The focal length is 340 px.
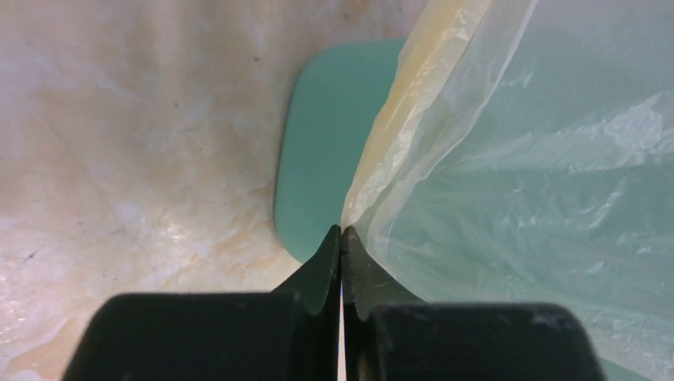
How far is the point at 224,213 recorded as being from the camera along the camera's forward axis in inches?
9.39

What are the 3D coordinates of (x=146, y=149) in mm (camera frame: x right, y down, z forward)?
(-109, -23, 189)

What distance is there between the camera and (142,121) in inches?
7.25

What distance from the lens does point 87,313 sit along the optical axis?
0.185m

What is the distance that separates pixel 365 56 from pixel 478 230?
0.140 metres

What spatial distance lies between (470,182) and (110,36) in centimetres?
22.2

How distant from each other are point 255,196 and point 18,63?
0.146 m

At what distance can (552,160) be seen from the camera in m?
0.226

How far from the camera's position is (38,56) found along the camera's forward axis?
0.147 m

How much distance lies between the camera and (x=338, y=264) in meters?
0.102

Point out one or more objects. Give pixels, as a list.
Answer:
- bag (541,182)

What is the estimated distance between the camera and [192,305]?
33 millimetres

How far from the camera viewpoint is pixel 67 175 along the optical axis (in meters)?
0.164

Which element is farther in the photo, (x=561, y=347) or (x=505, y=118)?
(x=505, y=118)

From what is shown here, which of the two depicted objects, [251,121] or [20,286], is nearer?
[20,286]

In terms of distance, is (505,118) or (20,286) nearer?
(20,286)

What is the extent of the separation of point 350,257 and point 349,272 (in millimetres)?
12

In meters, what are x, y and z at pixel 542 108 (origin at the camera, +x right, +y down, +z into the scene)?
(0.130, -0.054, 0.222)
